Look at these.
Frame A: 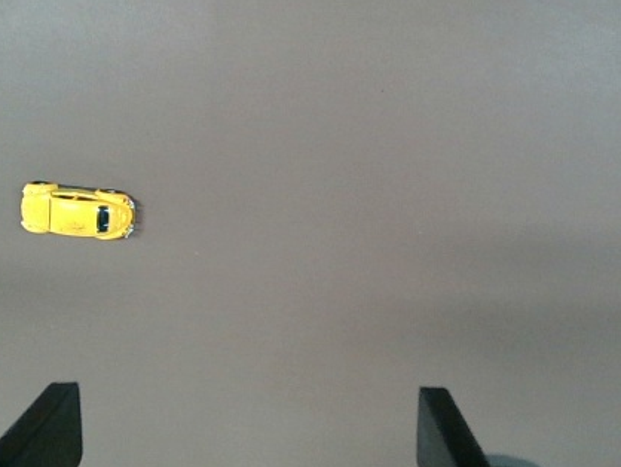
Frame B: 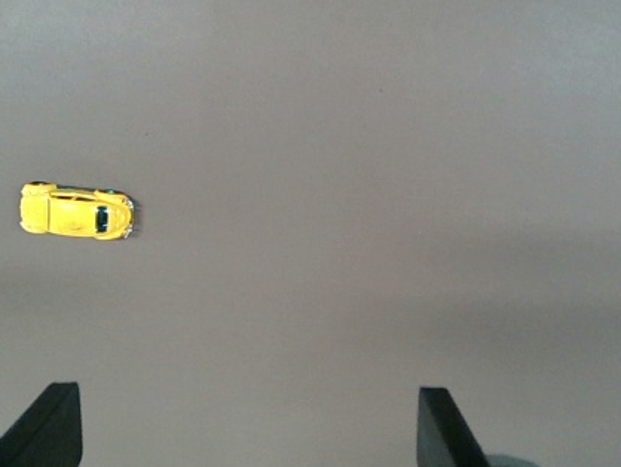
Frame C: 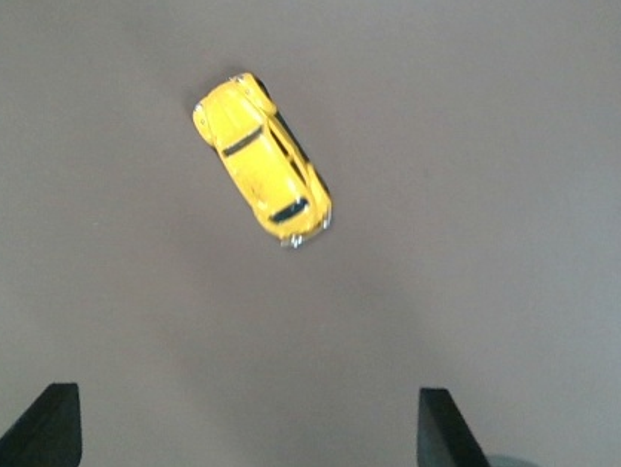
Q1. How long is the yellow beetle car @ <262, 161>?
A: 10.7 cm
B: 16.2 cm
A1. A

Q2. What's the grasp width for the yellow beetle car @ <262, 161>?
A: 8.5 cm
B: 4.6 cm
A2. B

